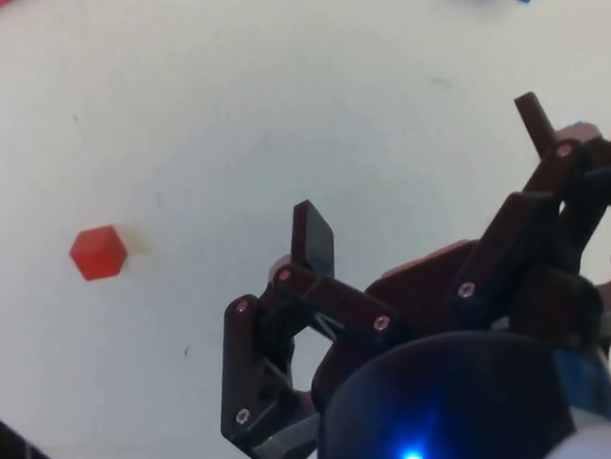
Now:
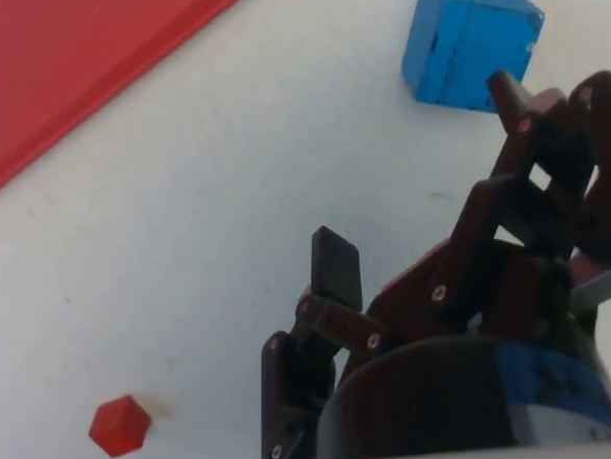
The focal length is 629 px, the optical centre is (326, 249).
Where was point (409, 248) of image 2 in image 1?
[405, 128]
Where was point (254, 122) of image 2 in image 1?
out of view
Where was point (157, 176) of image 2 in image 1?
[192, 5]
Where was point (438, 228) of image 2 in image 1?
[434, 114]
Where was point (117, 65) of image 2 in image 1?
out of view
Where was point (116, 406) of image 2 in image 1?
[98, 234]
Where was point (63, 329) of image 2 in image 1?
[63, 146]
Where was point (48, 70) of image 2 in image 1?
out of view
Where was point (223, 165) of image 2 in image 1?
[257, 8]
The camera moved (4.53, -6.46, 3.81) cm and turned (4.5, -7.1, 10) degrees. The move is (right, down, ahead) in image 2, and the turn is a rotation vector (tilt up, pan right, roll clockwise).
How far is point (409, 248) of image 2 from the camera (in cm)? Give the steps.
In image 1: (405, 128)
Lens distortion: small
Without the rotation = (405, 128) rotated by (-4.5, 7.1, -10) degrees = (466, 158)
Parallax in y = 158 - 248 = -90 px
Pixels from centre = 158 - 249 = -91 px
Depth = (focal length × move down - pixels from centre × move ahead) / parallax = (629 × (-6.46) - (-91) × 3.81) / (-90) = (-4063.34 - (-346.71)) / (-90) = -3716.63 / (-90) = 41.3 cm
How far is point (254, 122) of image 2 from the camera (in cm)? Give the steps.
In image 1: out of view, so can't triangulate
Depth ≈ 36.2 cm
